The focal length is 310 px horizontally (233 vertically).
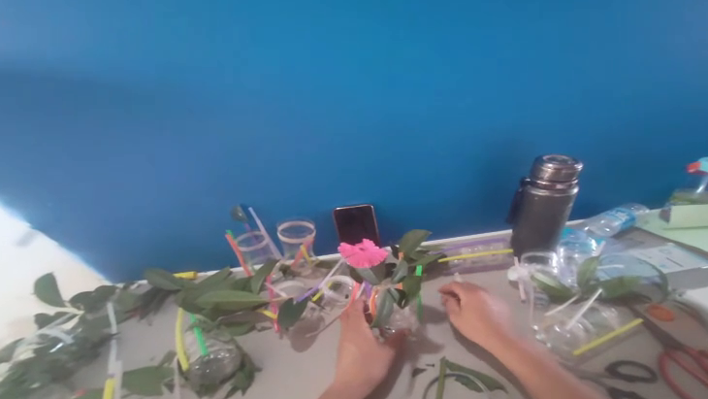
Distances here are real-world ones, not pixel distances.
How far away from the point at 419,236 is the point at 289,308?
0.24 m

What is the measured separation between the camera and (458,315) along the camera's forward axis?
380 millimetres

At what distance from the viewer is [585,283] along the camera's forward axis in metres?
0.45

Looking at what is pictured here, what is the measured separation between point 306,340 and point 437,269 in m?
0.28

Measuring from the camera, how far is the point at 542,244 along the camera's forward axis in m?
0.51

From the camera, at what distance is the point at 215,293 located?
482 millimetres

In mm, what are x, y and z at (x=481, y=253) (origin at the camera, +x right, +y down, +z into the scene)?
(237, 133, 532)

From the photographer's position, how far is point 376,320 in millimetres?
289

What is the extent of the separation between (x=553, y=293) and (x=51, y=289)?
0.81 m

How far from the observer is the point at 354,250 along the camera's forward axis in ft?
1.02

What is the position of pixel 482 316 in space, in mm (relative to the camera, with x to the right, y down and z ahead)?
(166, 201, 363)

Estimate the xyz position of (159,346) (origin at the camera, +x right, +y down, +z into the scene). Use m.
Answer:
(-0.299, 0.306, 0.492)

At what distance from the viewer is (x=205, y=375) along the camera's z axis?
38.3cm

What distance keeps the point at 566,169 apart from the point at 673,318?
1.123ft

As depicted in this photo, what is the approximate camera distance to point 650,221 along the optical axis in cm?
62.6

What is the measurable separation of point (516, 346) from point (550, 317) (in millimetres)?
83

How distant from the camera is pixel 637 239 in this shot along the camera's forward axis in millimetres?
571

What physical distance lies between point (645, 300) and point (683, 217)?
0.32 metres
